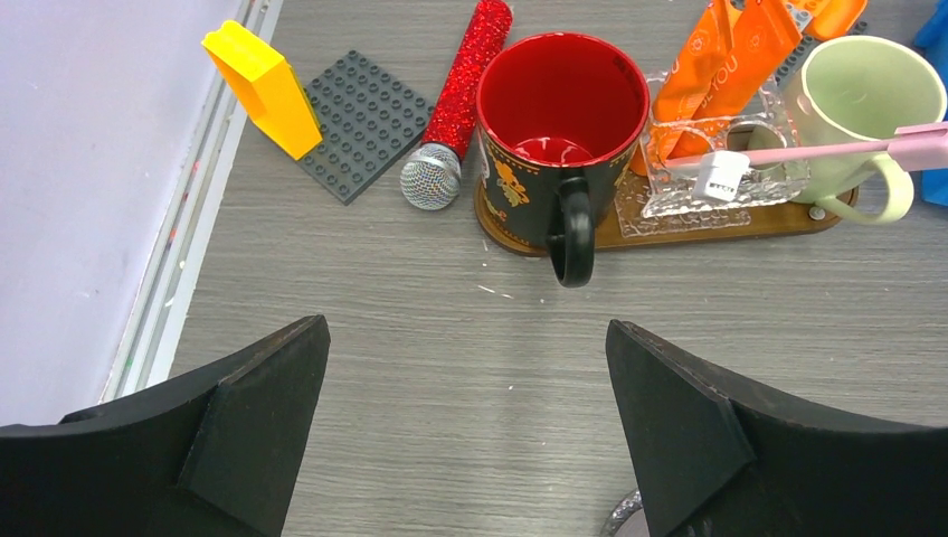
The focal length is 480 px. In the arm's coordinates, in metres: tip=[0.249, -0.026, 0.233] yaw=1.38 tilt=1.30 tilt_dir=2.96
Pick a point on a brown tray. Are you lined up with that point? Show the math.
Brown tray: at (785, 218)
Going straight down, the gripper lands at: (482, 421)
Offset right in the image ≈ 0.240 m
Offset up in the image ≈ 0.144 m
Image right, in the arm's axes = (cos(yaw), sin(yaw)) = (cos(1.38), sin(1.38)) = (0.190, 0.982)
Image up, in the arm's axes = (-sin(yaw), cos(yaw)) = (-0.982, 0.190)
Move = offset right · image right + offset up · image up = 0.240 · (0.190, 0.982) + 0.144 · (-0.982, 0.190) = (-0.096, 0.263) m
Target = tip + move = (0.249, -0.026) + (-0.096, 0.263) = (0.153, 0.237) m
Distance to move = √((-0.096)² + 0.263²) = 0.280 m
Lined up (within 0.02 m)? 0.280 ≥ 0.02, so no
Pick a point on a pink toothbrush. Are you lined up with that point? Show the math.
Pink toothbrush: at (917, 148)
Going straight down, the gripper lands at: (482, 421)
Offset right in the image ≈ 0.219 m
Offset up in the image ≈ 0.104 m
Image right, in the arm's axes = (cos(yaw), sin(yaw)) = (cos(1.38), sin(1.38)) = (0.190, 0.982)
Image up, in the arm's axes = (-sin(yaw), cos(yaw)) = (-0.982, 0.190)
Move = offset right · image right + offset up · image up = 0.219 · (0.190, 0.982) + 0.104 · (-0.982, 0.190) = (-0.061, 0.235) m
Target = tip + move = (0.249, -0.026) + (-0.061, 0.235) = (0.188, 0.209) m
Distance to move = √((-0.061)² + 0.235²) = 0.243 m
Lined up (within 0.02 m)? 0.243 ≥ 0.02, so no
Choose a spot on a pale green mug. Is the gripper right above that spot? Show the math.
Pale green mug: at (863, 90)
Going straight down, the gripper lands at: (482, 421)
Offset right in the image ≈ 0.282 m
Offset up in the image ≈ 0.214 m
Image right, in the arm's axes = (cos(yaw), sin(yaw)) = (cos(1.38), sin(1.38)) = (0.190, 0.982)
Image up, in the arm's axes = (-sin(yaw), cos(yaw)) = (-0.982, 0.190)
Move = offset right · image right + offset up · image up = 0.282 · (0.190, 0.982) + 0.214 · (-0.982, 0.190) = (-0.157, 0.318) m
Target = tip + move = (0.249, -0.026) + (-0.157, 0.318) = (0.092, 0.292) m
Distance to move = √((-0.157)² + 0.318²) = 0.355 m
Lined up (within 0.02 m)? 0.355 ≥ 0.02, so no
